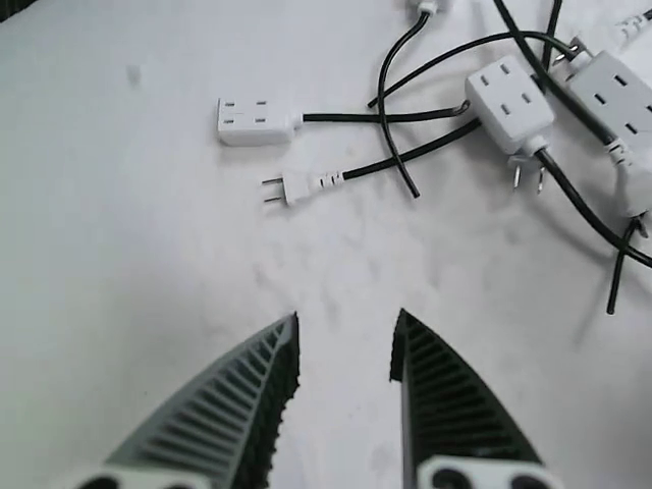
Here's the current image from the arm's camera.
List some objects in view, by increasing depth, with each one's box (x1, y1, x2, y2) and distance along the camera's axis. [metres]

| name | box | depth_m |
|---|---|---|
| white electrical plug | [567, 52, 652, 217] | 0.237 |
| white power strip | [567, 51, 652, 151] | 0.237 |
| black electrical cord | [607, 217, 640, 315] | 0.241 |
| black electrical cord | [535, 149, 652, 268] | 0.243 |
| white electrical plug | [466, 55, 555, 192] | 0.247 |
| black electrical cord | [368, 31, 575, 108] | 0.256 |
| white electrical plug | [570, 14, 650, 57] | 0.257 |
| black electrical cord | [542, 0, 562, 70] | 0.271 |
| black electrical cord | [303, 101, 470, 123] | 0.272 |
| black electrical cord | [342, 118, 481, 180] | 0.273 |
| black electrical cord | [378, 12, 430, 199] | 0.287 |
| white electrical plug | [262, 169, 345, 207] | 0.292 |
| white electrical plug | [217, 98, 303, 147] | 0.296 |

